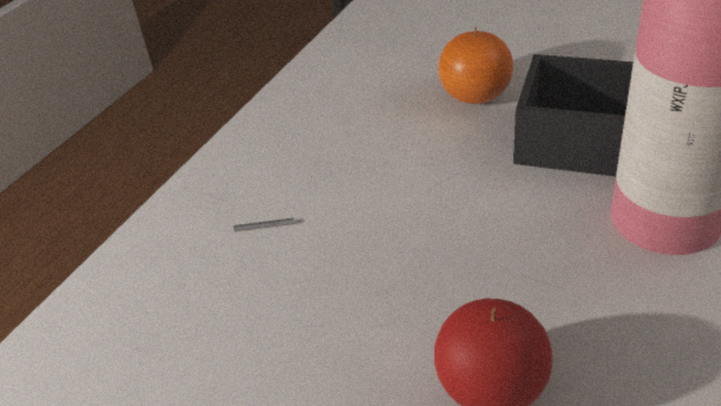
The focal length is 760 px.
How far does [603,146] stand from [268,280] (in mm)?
315

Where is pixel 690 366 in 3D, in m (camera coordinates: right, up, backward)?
(0.227, -0.112, -0.529)

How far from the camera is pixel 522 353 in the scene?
1.547ft

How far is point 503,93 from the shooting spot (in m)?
0.81

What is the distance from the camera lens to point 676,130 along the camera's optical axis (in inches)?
21.31

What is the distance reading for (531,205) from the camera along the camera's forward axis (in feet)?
2.20

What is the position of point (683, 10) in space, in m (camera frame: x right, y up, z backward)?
(0.207, 0.124, -0.490)

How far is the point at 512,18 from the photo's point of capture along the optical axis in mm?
944

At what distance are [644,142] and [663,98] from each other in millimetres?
43

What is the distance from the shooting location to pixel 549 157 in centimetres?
70.2

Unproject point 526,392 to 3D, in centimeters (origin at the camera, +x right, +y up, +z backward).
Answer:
(10.3, -11.7, -47.5)

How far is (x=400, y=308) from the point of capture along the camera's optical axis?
1.947ft

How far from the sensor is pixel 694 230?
1.950 ft

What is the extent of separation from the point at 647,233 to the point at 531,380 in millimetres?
201

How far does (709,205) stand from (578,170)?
140 millimetres

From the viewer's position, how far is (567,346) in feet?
1.81
